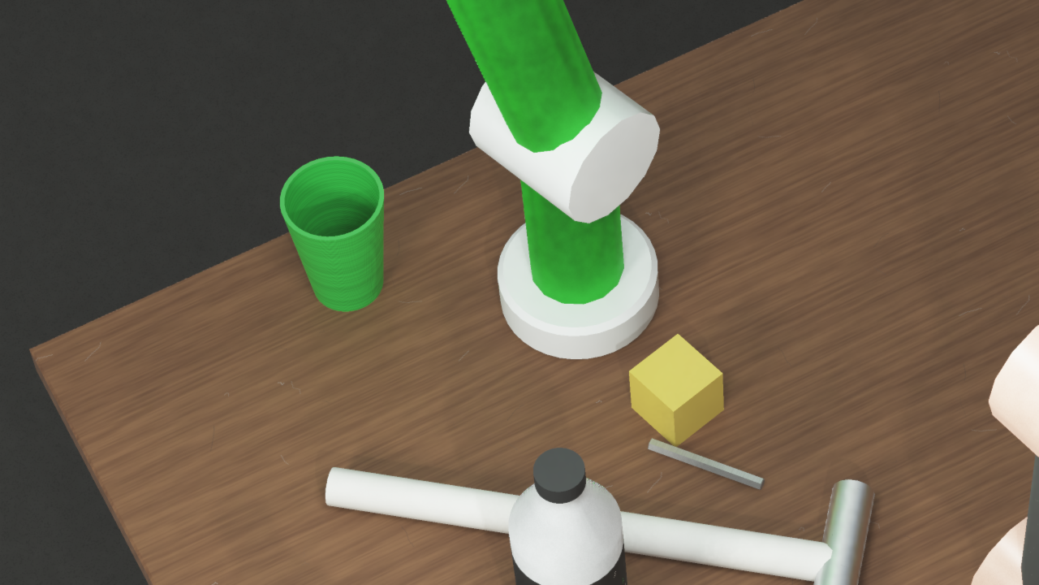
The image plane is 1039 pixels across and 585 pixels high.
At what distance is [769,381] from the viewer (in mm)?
2147

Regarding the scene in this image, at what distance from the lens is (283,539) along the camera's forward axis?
2103mm

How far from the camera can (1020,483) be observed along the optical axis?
6.852 ft

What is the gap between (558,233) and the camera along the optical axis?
2.088 meters

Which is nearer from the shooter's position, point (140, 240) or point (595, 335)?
point (595, 335)

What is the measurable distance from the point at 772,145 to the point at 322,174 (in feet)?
1.047

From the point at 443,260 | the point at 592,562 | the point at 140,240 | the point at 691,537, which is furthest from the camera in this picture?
the point at 140,240

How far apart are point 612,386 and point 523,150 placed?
20.7cm

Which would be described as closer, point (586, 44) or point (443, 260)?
point (443, 260)

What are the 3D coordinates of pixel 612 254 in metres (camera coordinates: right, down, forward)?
(0.060, -0.024, 2.126)

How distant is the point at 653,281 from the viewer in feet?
7.086

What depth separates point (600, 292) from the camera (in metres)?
2.146

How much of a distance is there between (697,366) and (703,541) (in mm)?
121

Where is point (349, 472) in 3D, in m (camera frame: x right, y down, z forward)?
(-0.109, 0.115, 2.100)

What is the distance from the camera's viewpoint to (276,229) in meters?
3.210

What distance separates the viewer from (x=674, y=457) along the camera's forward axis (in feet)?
6.932

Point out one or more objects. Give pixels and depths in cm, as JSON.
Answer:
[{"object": "bottle", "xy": [566, 527], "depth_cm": 190.3}]

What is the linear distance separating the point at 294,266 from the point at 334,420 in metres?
0.130
